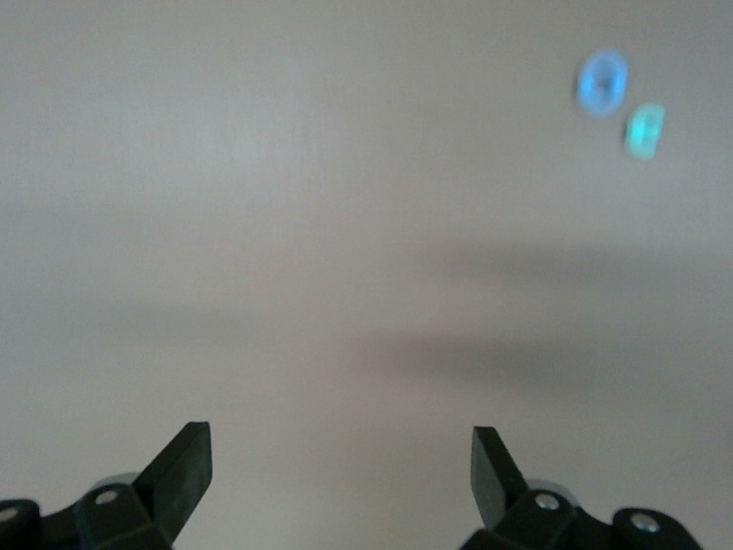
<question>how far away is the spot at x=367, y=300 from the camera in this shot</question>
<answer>The depth is 0.377 meters.</answer>
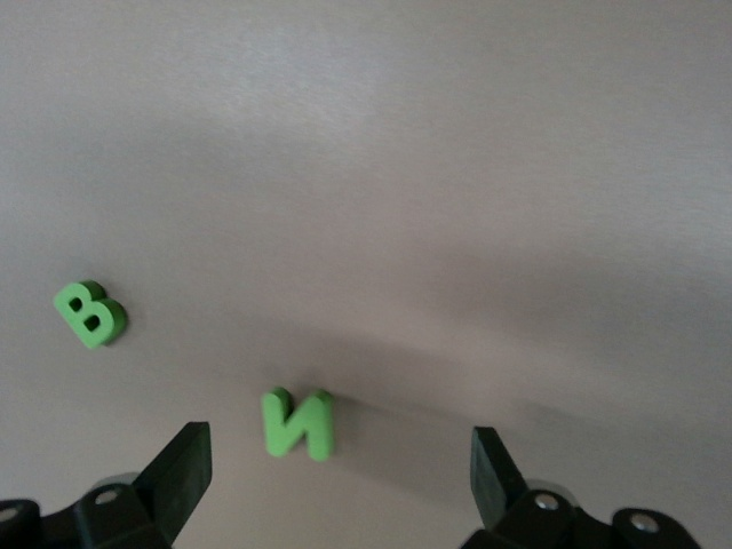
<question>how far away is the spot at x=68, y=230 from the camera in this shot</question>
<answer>The depth is 0.212 meters.</answer>
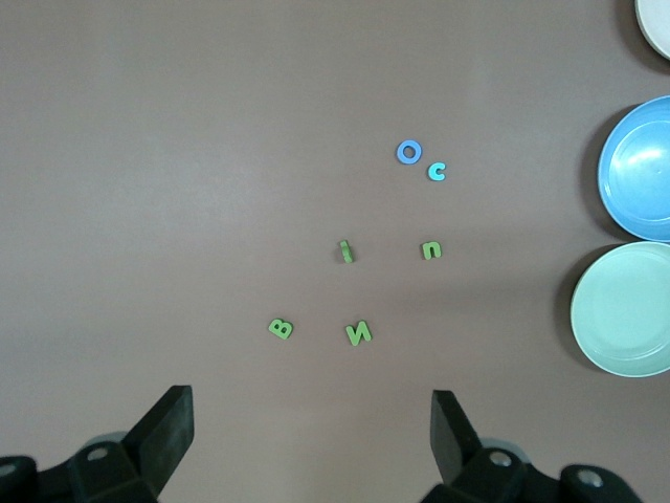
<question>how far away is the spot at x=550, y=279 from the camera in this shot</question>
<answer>The depth is 0.600 meters.</answer>
